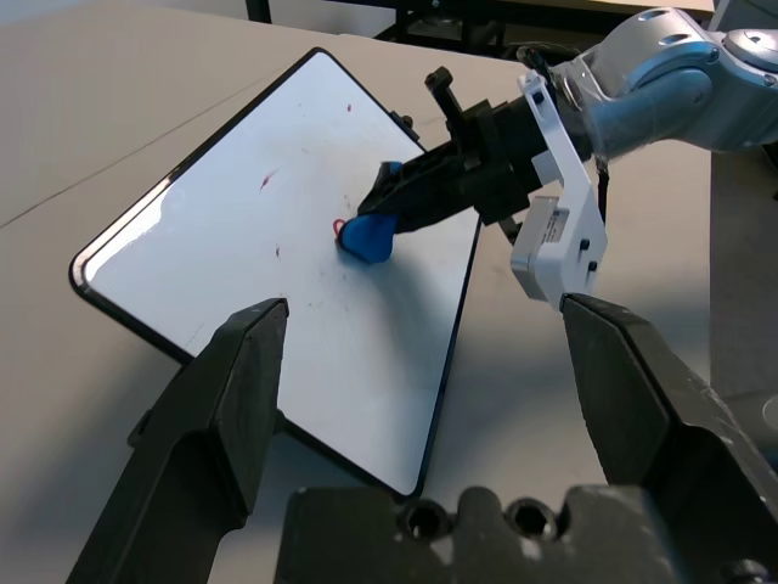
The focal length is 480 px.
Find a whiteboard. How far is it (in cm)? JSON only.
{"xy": [231, 234], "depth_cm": 25.9}
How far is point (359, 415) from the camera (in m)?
0.266
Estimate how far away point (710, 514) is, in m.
0.073
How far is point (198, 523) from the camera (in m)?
0.080
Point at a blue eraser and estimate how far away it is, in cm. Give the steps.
Pixel: (366, 236)
Edge pixels: (367, 214), (367, 262)
Size in the image = 262 − 214 = 48 px
Physical size ≈ 3.1 cm
Depth = focal length × physical size / size in the image = 480 × 3.1 / 48 = 31.0 cm
